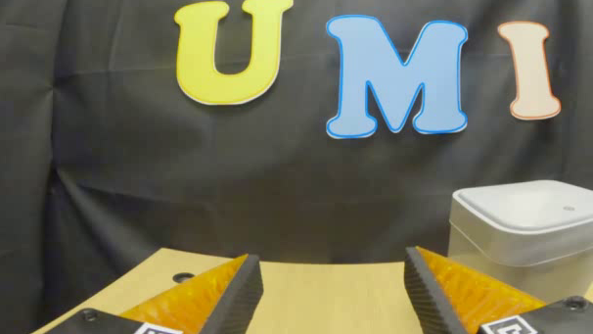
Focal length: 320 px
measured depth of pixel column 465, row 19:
64.0 centimeters
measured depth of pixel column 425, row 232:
76.6 centimeters
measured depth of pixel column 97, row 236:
86.0 centimeters
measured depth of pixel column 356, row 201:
76.3 centimeters
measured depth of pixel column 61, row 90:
78.2 centimeters
